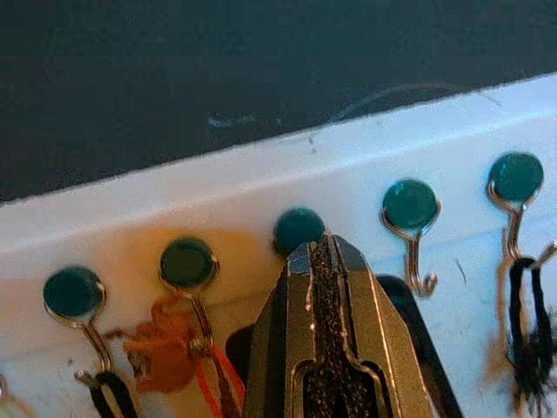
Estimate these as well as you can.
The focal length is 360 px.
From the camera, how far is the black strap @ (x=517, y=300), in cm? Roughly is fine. About 14 cm.
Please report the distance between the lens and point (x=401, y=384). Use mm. About 61 mm.
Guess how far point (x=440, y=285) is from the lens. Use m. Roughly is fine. About 0.14 m.
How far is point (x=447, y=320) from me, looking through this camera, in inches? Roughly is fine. About 6 in.
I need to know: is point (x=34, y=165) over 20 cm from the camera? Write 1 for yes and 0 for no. 0
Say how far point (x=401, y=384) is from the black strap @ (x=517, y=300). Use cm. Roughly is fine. About 11 cm.
